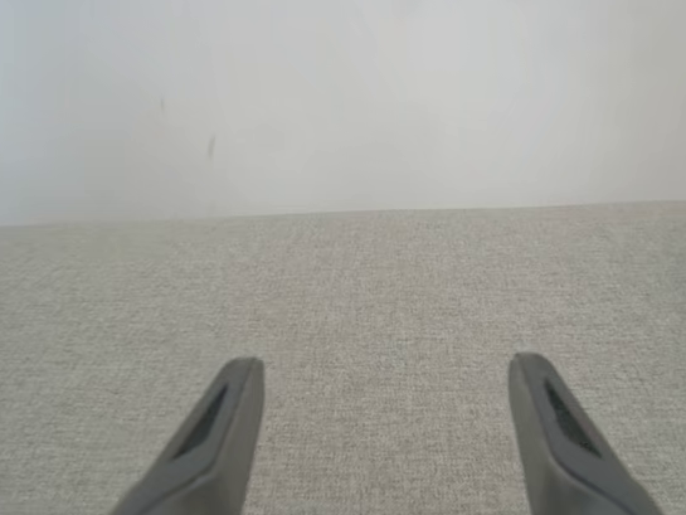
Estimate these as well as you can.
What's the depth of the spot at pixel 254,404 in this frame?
0.103 m

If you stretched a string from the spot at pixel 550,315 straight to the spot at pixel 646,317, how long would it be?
0.040 m

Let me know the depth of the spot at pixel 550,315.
0.250 m

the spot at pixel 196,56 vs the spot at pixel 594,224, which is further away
the spot at pixel 196,56

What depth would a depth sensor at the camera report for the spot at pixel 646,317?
0.244 m

